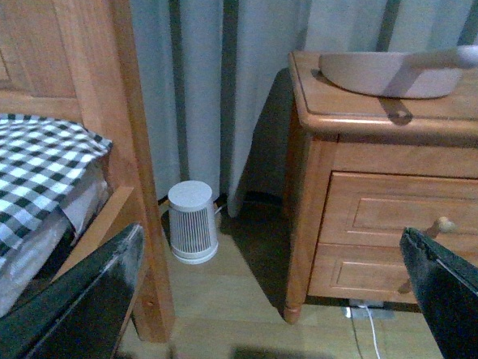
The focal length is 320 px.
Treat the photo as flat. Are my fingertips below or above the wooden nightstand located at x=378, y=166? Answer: Below.
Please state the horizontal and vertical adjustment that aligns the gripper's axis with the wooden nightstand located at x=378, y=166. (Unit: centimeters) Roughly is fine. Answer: Right: 19 centimeters, down: 16 centimeters.
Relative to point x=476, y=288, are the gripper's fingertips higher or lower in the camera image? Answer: Higher.
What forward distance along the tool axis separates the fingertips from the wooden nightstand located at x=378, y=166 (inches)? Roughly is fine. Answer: 13 inches.
